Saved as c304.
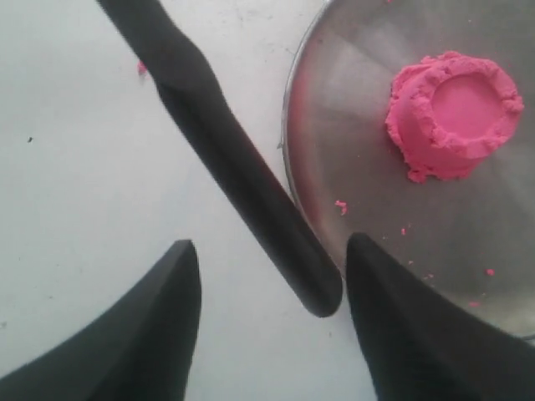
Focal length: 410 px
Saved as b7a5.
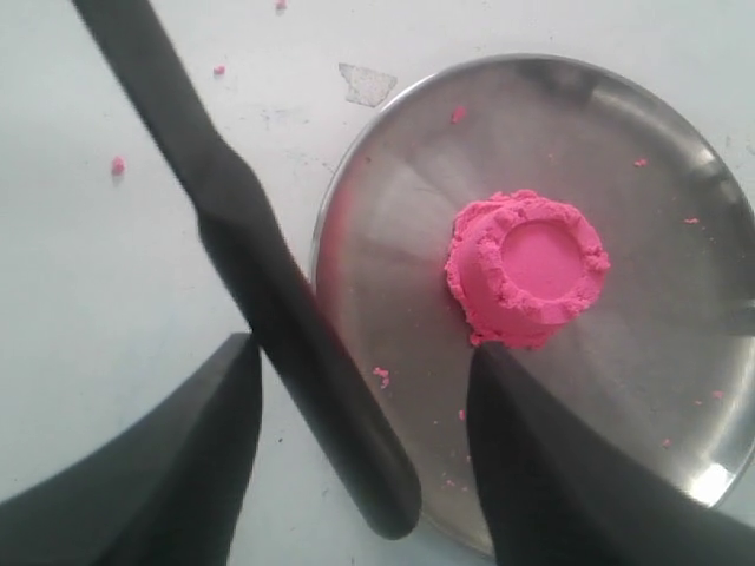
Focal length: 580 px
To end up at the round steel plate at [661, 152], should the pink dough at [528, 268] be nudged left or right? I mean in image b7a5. right
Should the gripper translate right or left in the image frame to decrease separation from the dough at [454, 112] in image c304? right
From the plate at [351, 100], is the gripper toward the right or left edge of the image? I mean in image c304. left
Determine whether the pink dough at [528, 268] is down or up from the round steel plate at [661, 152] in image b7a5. down
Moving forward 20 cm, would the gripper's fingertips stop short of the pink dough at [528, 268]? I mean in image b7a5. No
